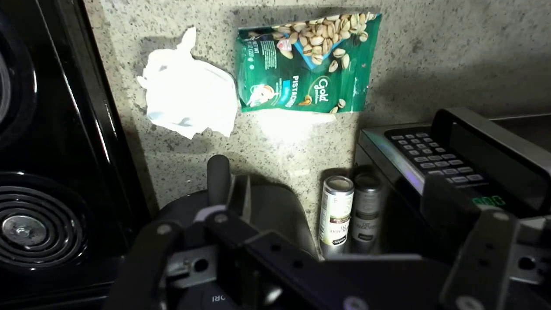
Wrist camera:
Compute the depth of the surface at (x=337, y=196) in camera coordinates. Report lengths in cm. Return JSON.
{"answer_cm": 52.9}

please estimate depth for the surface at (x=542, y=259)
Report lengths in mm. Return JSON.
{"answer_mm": 110}

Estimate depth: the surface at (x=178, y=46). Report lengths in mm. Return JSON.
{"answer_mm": 409}

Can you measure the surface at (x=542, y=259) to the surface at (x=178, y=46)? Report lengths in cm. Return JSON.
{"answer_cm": 40.8}

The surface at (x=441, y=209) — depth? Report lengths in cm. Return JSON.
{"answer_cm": 14.2}

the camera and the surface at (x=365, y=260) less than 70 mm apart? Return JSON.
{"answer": false}

